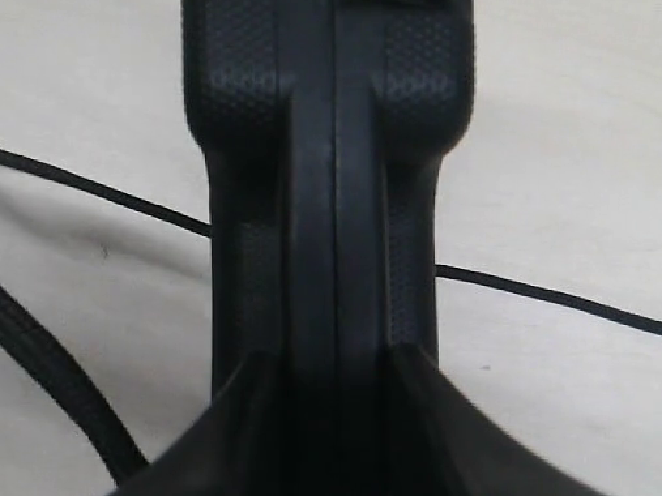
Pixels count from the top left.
which is deeper pixel (150, 51) or pixel (192, 60)
pixel (150, 51)
Which sits closer to the camera, pixel (239, 277) or pixel (142, 494), in this frame?
pixel (142, 494)
Please tell me the depth of pixel (64, 415) as seen from the camera.
318 millimeters
Need depth of pixel (239, 112) from the camera.
114 millimeters
What's the camera's distance to pixel (209, 43)?
114 millimeters
